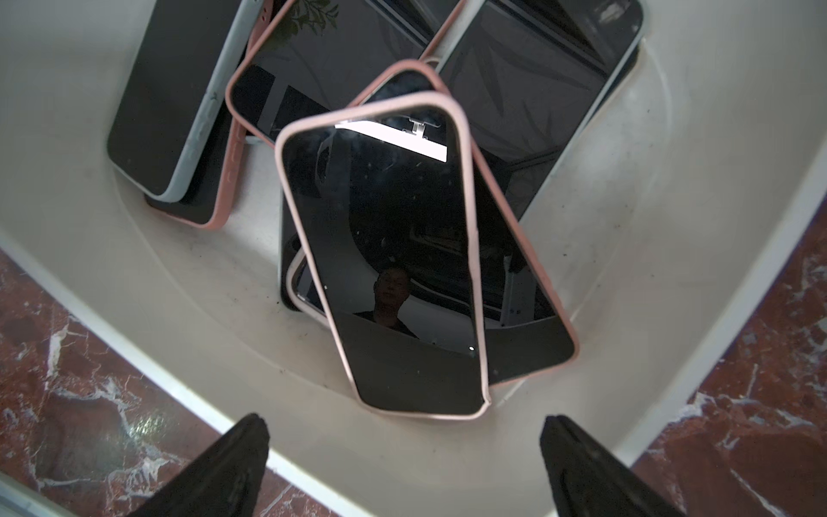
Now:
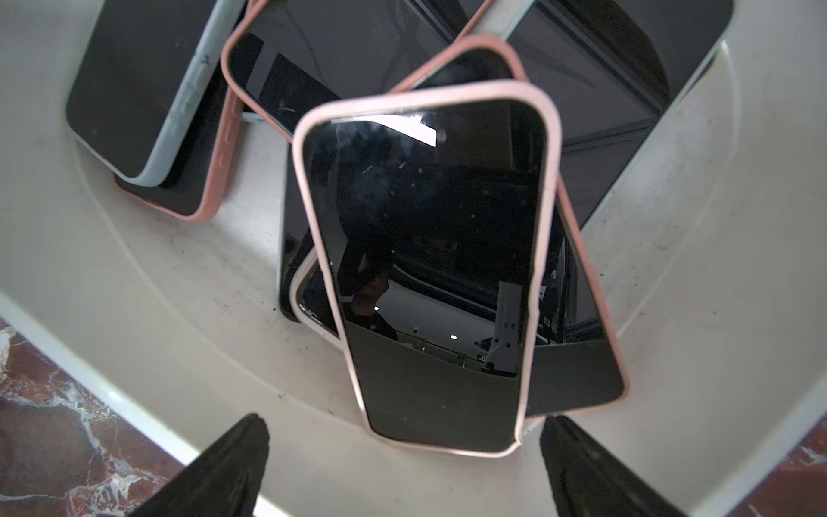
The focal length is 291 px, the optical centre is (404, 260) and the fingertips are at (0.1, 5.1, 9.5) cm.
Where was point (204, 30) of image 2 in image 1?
[213, 71]
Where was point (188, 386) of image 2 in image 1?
[204, 360]
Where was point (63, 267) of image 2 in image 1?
[107, 269]
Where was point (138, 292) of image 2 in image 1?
[164, 289]
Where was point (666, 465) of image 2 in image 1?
[605, 408]
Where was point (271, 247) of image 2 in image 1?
[273, 248]
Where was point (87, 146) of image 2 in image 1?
[123, 172]
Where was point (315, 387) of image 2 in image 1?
[313, 366]
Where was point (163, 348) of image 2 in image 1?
[184, 331]
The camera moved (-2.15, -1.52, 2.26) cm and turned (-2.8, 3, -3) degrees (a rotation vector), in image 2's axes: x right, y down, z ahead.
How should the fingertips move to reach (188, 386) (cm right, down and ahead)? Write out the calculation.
In image 1: (204, 360)
Lens distortion: small
Without the rotation = (204, 360) rotated by (2.8, -3, 3) degrees = (179, 337)
Parallax in y = 337 - 386 = -49 px
Pixels from centre = 337 - 260 = 77 px
Depth = (focal length * move down - pixels from centre * move ahead) / parallax = (291 * (-1.52) - 77 * 2.26) / (-49) = (-442.32 - 174.02) / (-49) = -616.34 / (-49) = 12.6 cm
Right of the camera: about -9.4 cm
Down from the camera: about 5.1 cm
Offset = (right, down, depth) - fingertips = (-9.4, 5.1, 12.6) - (0.1, 5.1, 9.5) = (-9.5, 0.0, 3.1) cm
Between the fingers? no
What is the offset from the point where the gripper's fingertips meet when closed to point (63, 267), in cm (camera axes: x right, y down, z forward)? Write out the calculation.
In image 1: (107, 269)
Lens distortion: small
Without the rotation = (107, 269) rotated by (2.8, -3, 3) degrees = (74, 238)
Parallax in y = 238 - 267 = -29 px
Pixels from centre = 238 - 260 = -22 px
Depth = (focal length * move down - pixels from centre * move ahead) / parallax = (291 * (-1.52) - (-22) * 2.26) / (-29) = (-442.32 - (-49.72)) / (-29) = -392.6 / (-29) = 13.5 cm
Right of the camera = (x - centre x) * depth / focal length = (63 - 404) * 13.5 / 291 = -15.8 cm
Down from the camera = (y - centre y) * depth / focal length = (267 - 260) * 13.5 / 291 = 0.3 cm
Offset = (right, down, depth) - fingertips = (-15.8, 0.3, 13.5) - (0.1, 5.1, 9.5) = (-15.9, -4.8, 4.0) cm
Between the fingers? no
